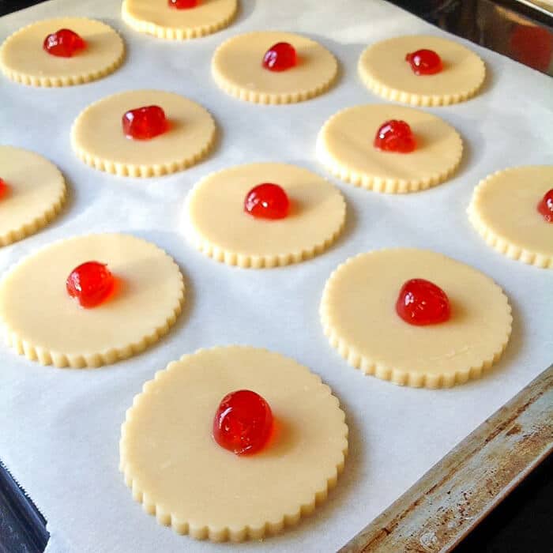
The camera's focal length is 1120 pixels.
<question>check: width of the pale cookie dough seen at (215, 471) < 3 centimetres? Yes or no?</question>
<answer>no</answer>
<question>How wide do my fingers need to spread to hold the glossy cherry seen at (242, 422) (centimetres)?</question>
<answer>1.7 centimetres</answer>
<question>Estimate the distance from the camera to the glossy cherry seen at (242, 422). Measure in centimetres.</question>
<answer>33.0 centimetres</answer>
<question>Where along the depth axis is the pale cookie dough seen at (215, 471), counting from the camera (centimetres)?</question>
<answer>32.9 centimetres</answer>
